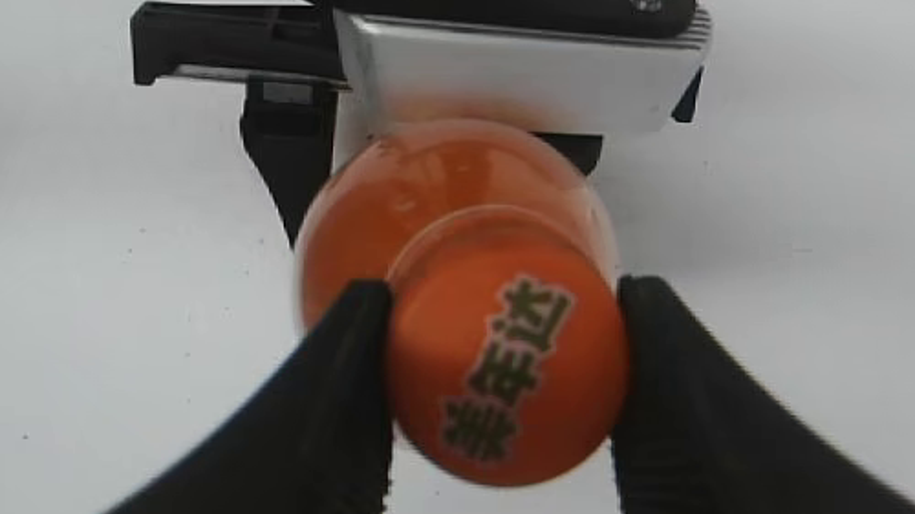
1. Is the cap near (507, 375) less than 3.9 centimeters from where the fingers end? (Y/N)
Y
